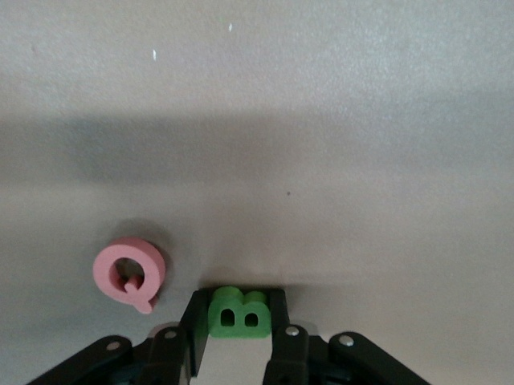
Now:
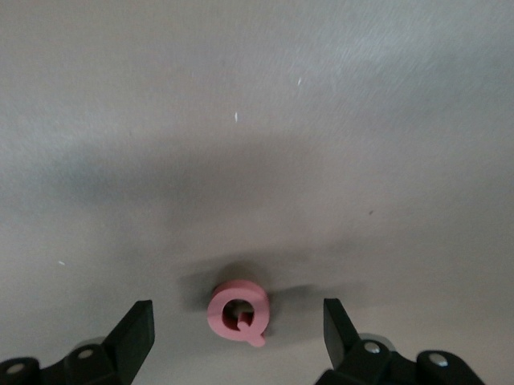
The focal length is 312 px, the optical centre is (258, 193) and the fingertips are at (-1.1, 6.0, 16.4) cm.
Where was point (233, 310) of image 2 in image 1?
[124, 270]
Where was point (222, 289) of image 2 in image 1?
[114, 244]
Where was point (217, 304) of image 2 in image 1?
[105, 258]
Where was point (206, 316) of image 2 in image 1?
[93, 269]
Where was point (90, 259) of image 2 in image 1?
out of view
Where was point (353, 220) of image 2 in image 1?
[268, 197]
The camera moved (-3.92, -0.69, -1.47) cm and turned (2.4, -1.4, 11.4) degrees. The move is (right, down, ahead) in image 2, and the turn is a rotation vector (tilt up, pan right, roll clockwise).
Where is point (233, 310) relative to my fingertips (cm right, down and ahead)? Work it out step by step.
Match in image 1: (124, 270)
Lens distortion: small
Without the rotation = (124, 270) rotated by (-2.4, 1.4, -11.4) degrees = (150, 308)
Parallax in x = 150 - 233 = -83 px
Pixels from centre = 150 - 258 = -108 px
Depth = (focal length * move right - pixels from centre * move ahead) / parallax = (312 * (-3.92) - (-108) * (-1.47)) / (-83) = (-1223.04 - 158.76) / (-83) = -1381.8 / (-83) = 16.6 cm
Right of the camera = (x - centre x) * depth / focal length = (233 - 258) * 16.6 / 312 = -1.3 cm
Down from the camera = (y - centre y) * depth / focal length = (310 - 193) * 16.6 / 312 = 6.2 cm
Offset = (right, down, depth) - fingertips = (-1.3, 6.2, 16.6) - (-1.1, 6.0, 16.4) = (-0.2, 0.2, 0.2) cm
Between the fingers? yes
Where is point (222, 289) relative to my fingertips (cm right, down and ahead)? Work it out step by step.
Match in image 1: (114, 244)
Lens distortion: small
Without the rotation = (114, 244) rotated by (-2.4, 1.4, -11.4) degrees = (136, 284)
Parallax in x = 136 - 222 = -86 px
Pixels from centre = 136 - 258 = -122 px
Depth = (focal length * move right - pixels from centre * move ahead) / parallax = (312 * (-3.92) - (-122) * (-1.47)) / (-86) = (-1223.04 - 179.34) / (-86) = -1402.38 / (-86) = 16.3 cm
Right of the camera = (x - centre x) * depth / focal length = (222 - 258) * 16.3 / 312 = -1.9 cm
Down from the camera = (y - centre y) * depth / focal length = (289 - 193) * 16.3 / 312 = 5.0 cm
Offset = (right, down, depth) - fingertips = (-1.9, 5.0, 16.3) - (-1.1, 6.0, 16.4) = (-0.8, -1.0, -0.1) cm
Between the fingers? yes
